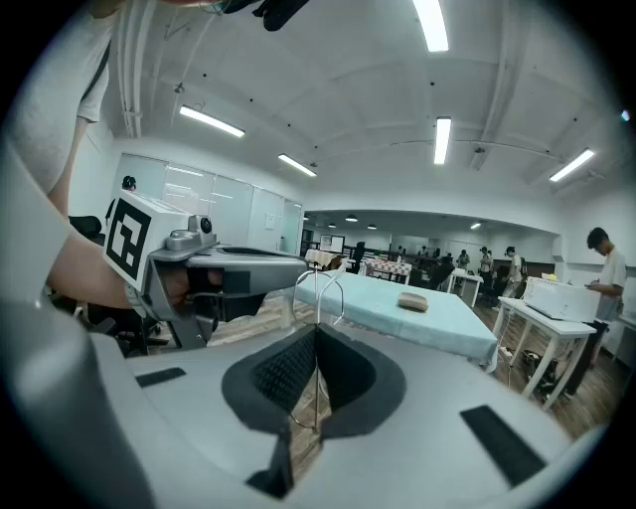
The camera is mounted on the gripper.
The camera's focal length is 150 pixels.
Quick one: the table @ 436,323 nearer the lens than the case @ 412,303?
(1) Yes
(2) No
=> 1
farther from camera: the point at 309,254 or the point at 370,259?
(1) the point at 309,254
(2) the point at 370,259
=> 1
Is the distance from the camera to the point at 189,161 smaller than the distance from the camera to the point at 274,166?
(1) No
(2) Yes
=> 2
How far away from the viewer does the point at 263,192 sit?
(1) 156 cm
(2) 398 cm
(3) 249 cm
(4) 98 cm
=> 2
